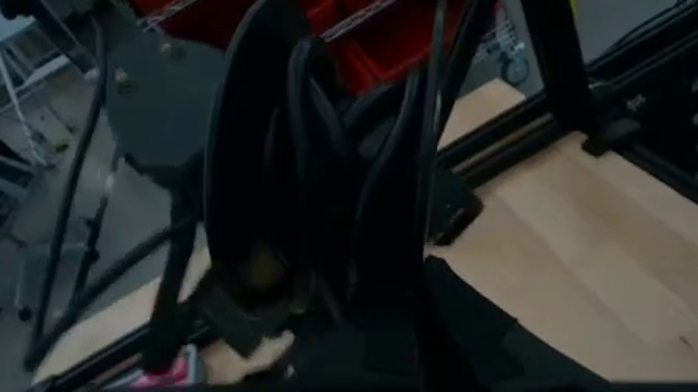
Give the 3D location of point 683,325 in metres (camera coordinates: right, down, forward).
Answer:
(0.233, 0.090, 0.336)

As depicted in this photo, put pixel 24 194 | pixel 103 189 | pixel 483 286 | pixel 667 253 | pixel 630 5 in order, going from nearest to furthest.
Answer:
pixel 667 253 → pixel 483 286 → pixel 630 5 → pixel 24 194 → pixel 103 189

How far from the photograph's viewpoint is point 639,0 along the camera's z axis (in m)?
1.977

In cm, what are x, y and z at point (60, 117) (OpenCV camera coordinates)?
(-235.0, -63.9, 424.2)

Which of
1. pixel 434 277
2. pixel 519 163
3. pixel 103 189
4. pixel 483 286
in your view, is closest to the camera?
pixel 434 277

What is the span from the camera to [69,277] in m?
2.633

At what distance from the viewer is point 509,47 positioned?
1831mm

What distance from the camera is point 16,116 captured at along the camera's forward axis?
154.22 inches

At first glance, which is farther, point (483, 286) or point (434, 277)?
point (483, 286)

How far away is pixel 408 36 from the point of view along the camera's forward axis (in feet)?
5.829

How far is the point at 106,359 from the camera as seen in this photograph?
1.971 ft

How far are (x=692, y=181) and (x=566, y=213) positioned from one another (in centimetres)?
10.6

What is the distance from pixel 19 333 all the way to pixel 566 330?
2721mm

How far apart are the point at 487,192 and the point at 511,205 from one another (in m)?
0.036

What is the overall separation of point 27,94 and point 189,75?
464.0cm

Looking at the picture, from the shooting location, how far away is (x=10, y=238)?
279.7 centimetres

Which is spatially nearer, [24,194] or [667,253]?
[667,253]

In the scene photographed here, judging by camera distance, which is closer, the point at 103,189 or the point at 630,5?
the point at 630,5

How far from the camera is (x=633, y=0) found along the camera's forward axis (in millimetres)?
2002

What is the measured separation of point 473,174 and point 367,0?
4.209 ft

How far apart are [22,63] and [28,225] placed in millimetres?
1765

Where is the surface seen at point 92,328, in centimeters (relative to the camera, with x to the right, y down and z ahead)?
(-33.8, 17.6, 68.9)

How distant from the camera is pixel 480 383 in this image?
0.065m
